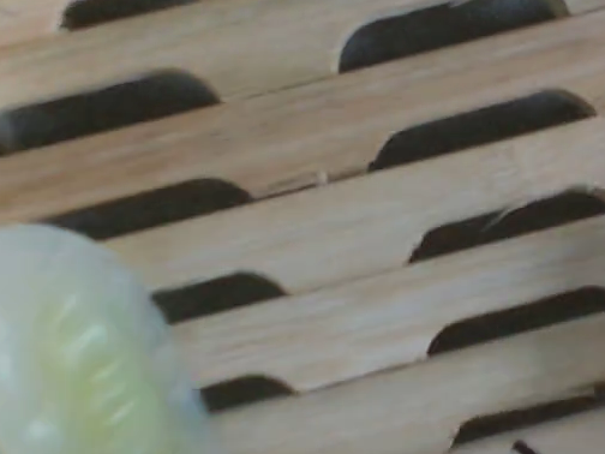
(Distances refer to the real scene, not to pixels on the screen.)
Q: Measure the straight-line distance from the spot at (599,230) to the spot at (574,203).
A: 0.6 centimetres
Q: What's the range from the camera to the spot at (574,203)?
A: 15.5 centimetres
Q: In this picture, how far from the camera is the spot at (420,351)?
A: 15.1 centimetres
